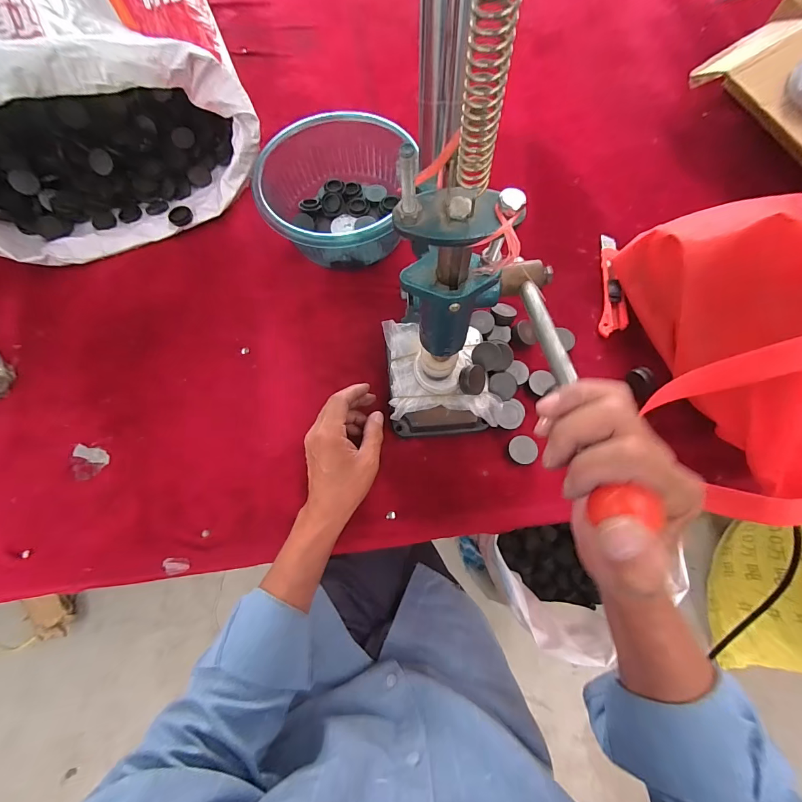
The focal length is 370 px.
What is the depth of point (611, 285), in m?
0.477
